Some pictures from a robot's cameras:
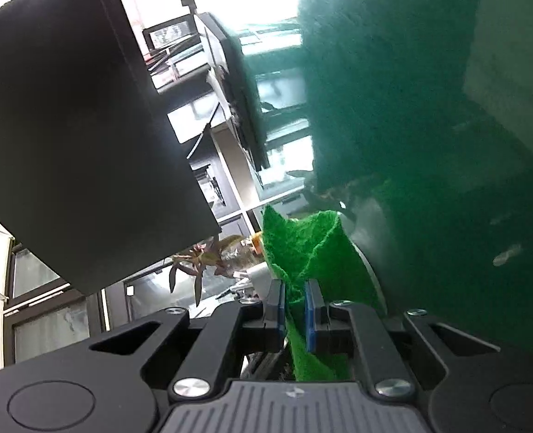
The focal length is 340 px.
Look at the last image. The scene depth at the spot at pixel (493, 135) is 7.4 cm.
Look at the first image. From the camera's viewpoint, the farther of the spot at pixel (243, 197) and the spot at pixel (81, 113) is the spot at pixel (243, 197).
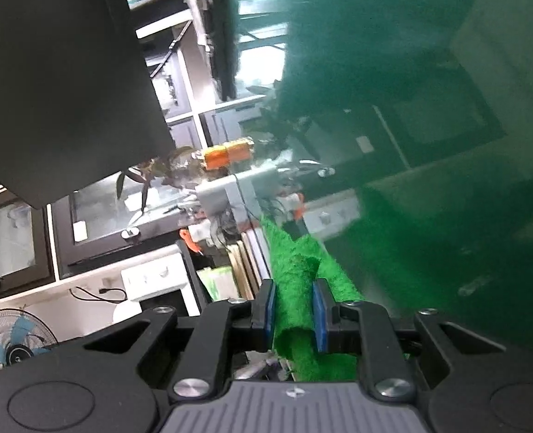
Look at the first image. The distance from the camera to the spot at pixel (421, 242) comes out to 13.7 cm.
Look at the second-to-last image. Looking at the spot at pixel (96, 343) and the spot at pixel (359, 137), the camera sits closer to the spot at pixel (96, 343).
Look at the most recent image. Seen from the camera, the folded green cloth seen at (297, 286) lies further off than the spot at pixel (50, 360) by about 7.4 cm.
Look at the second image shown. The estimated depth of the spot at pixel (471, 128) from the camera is 7.8 cm.
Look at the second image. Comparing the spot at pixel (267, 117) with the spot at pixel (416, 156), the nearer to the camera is the spot at pixel (416, 156).
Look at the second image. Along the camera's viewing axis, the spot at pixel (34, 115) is 40.5 cm out.
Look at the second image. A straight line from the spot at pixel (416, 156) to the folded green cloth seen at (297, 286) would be 6.7 cm long.
